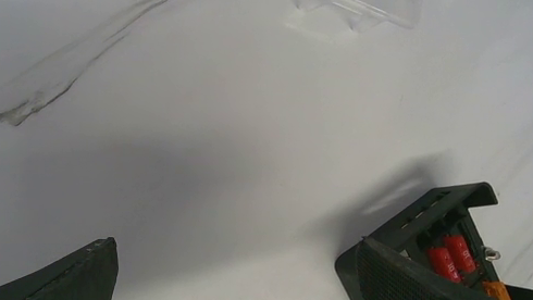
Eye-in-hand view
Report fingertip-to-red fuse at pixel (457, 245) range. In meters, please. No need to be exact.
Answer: The red fuse at pixel (457, 245) is located 0.13 metres from the end effector's fingertips.
